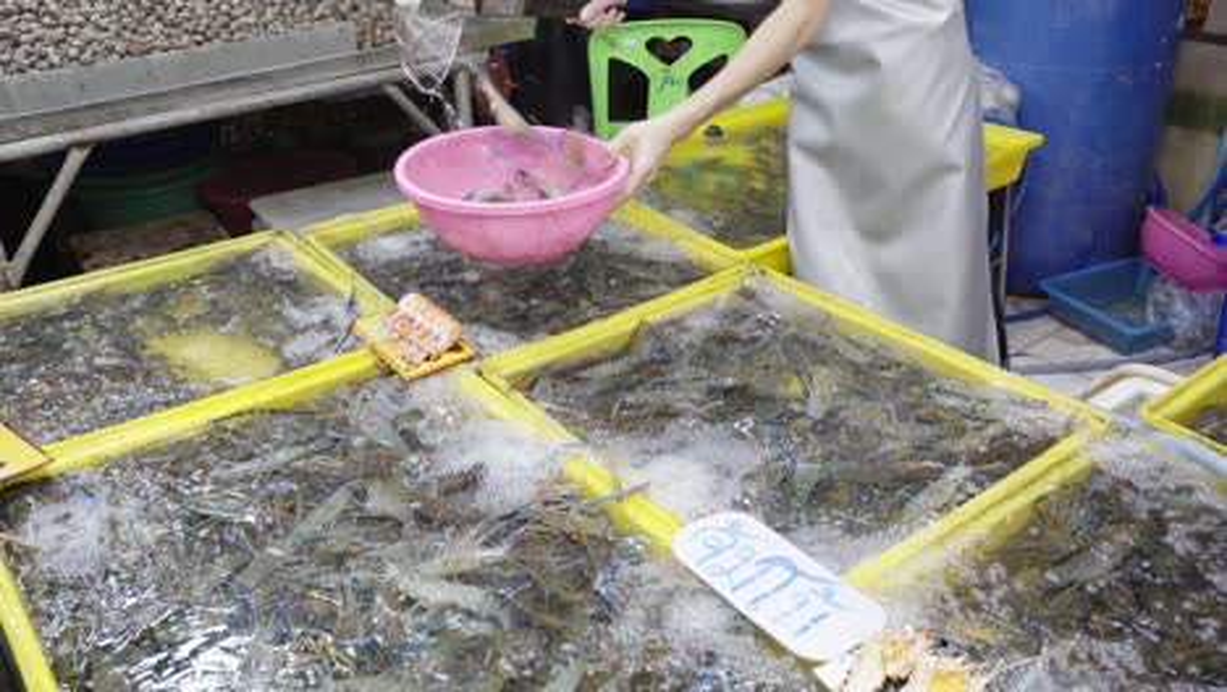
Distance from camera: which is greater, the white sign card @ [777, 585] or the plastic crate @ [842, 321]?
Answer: The plastic crate, it's more distant.
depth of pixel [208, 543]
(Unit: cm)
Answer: Somewhere near 197.6 cm.
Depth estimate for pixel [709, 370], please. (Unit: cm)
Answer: Approximately 226.4 cm.
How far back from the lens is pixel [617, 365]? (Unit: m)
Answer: Looks like 2.275 m.
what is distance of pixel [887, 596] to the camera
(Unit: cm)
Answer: Its depth is about 186.9 cm.
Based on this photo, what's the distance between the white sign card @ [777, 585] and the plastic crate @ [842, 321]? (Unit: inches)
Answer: It's about 23.7 in.
